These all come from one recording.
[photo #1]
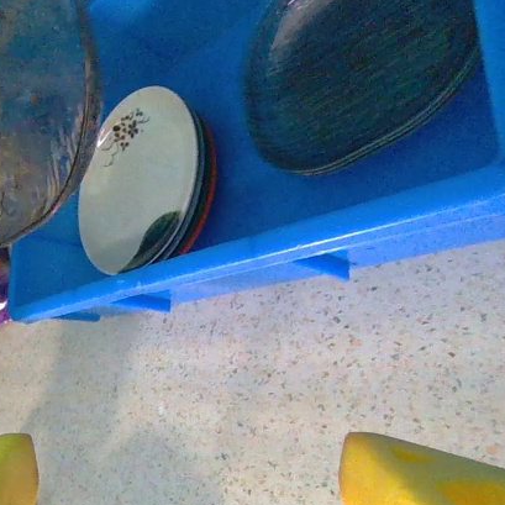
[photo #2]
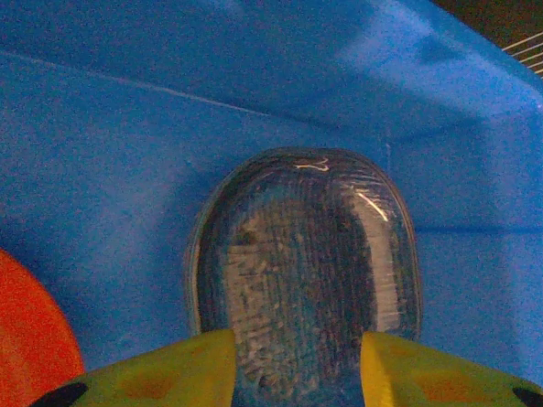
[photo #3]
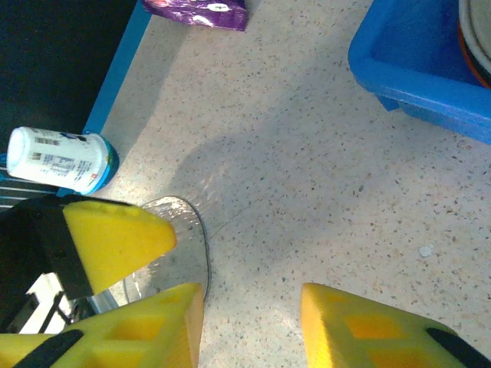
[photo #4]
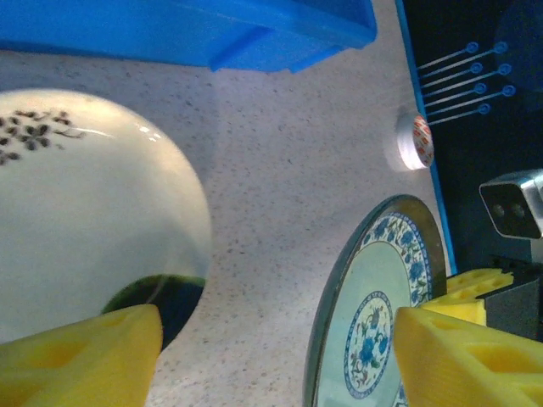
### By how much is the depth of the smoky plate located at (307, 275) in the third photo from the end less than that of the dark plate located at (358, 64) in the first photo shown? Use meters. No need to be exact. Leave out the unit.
0.09

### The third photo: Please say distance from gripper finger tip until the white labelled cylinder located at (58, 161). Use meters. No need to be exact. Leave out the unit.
0.38

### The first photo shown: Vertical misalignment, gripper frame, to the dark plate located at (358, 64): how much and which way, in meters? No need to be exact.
up 0.06

